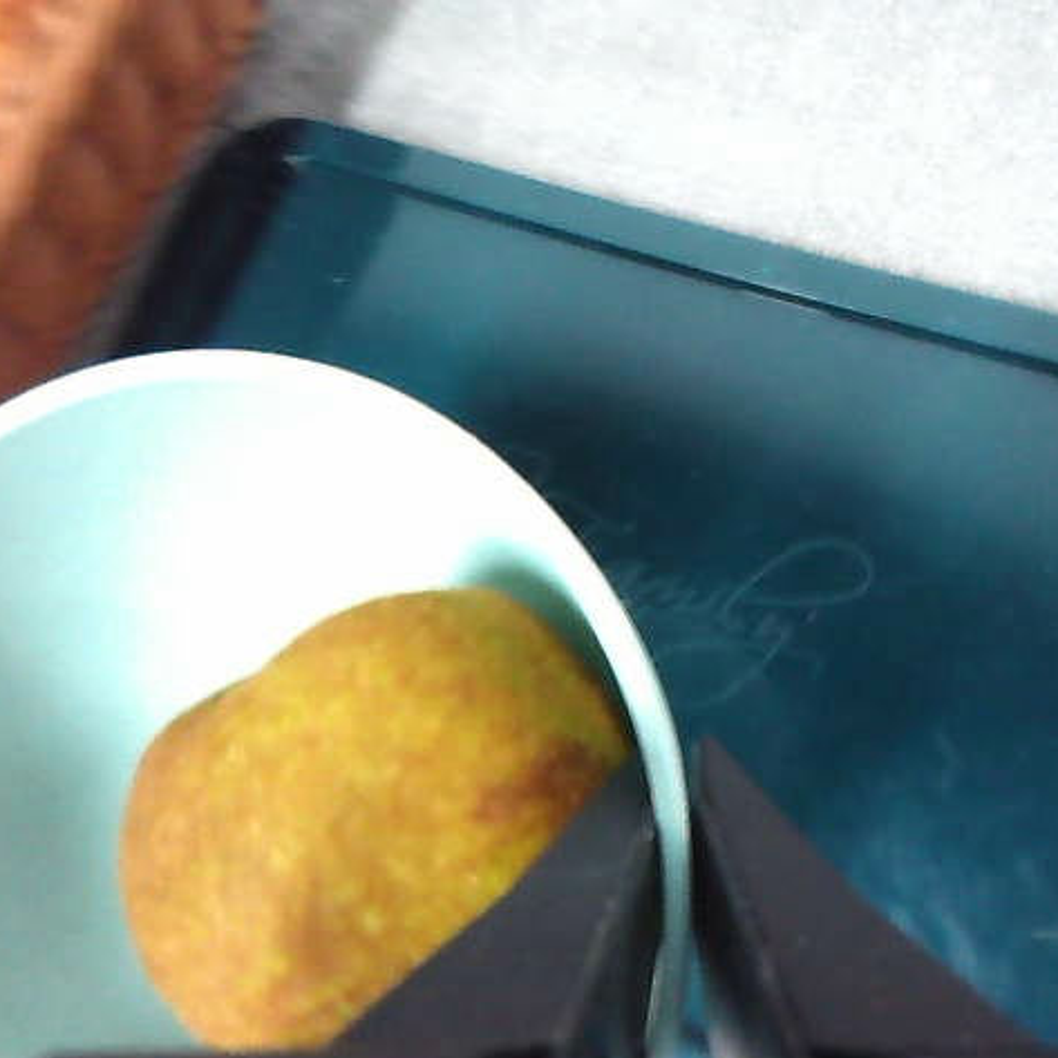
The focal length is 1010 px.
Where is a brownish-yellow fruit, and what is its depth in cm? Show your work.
Position in the image: (325, 817)
Edge pixels: (147, 968), (549, 630)
Span in the image = sqrt((549 - 147)**2 + (968 - 630)**2) = 525 px
Actual span ~ 6.6 cm
Depth = focal length * actual span / span in the image = 1010 * 6.6 / 525 = 12.7 cm
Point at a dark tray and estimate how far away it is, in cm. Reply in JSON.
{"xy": [1005, 580], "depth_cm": 19.4}
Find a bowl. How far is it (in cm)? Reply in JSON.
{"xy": [159, 513], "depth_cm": 15.1}
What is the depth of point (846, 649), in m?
0.196
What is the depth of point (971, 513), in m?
0.197
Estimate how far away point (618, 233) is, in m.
0.219
